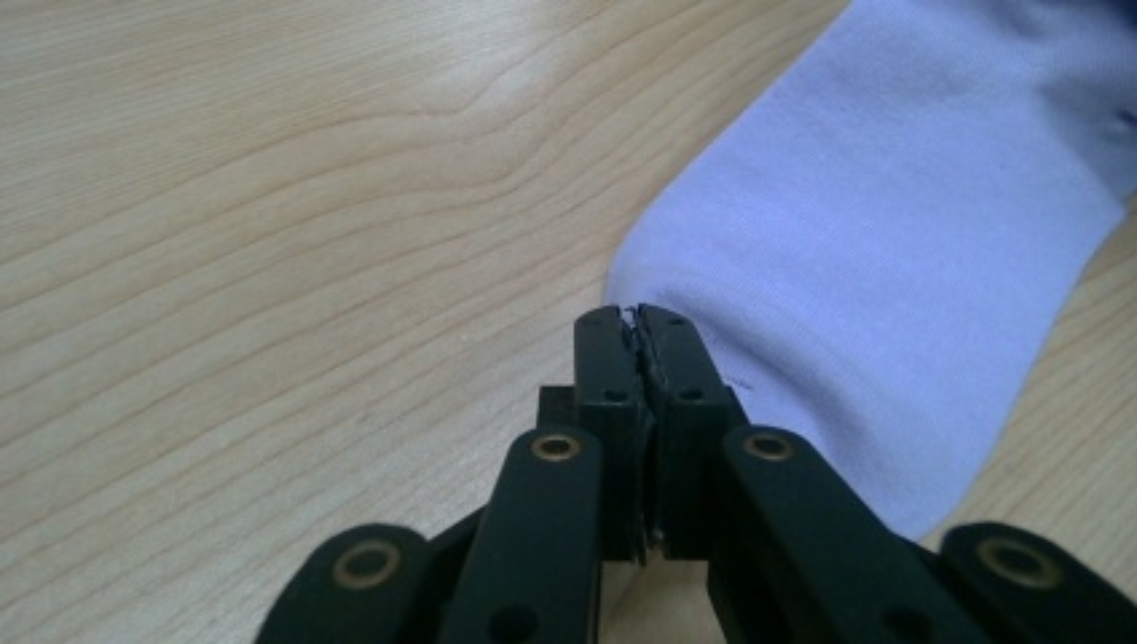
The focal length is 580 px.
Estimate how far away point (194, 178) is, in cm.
13.0
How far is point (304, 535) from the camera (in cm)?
9.7
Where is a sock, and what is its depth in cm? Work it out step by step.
Location: (875, 234)
Edges: (775, 83), (1061, 305)
Span in the image = sqrt((1061 - 775)^2 + (305 - 83)^2) = 362 px
True span: about 7.5 cm
Distance from the camera = focal length * true span / span in the image = 580 * 7.5 / 362 = 12.0 cm
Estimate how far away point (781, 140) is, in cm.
12.6
